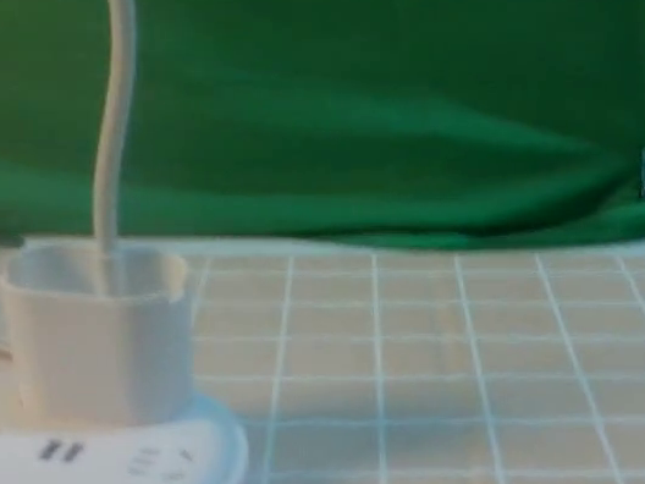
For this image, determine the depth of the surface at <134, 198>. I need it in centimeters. About 65.2 centimeters.
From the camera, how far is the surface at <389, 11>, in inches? About 24.3 inches.
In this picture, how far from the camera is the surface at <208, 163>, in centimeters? About 64.7 centimeters.
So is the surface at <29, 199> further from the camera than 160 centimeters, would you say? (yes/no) No.
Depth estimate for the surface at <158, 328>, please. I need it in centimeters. About 41.0 centimeters.
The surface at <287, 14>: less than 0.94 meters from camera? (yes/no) Yes.
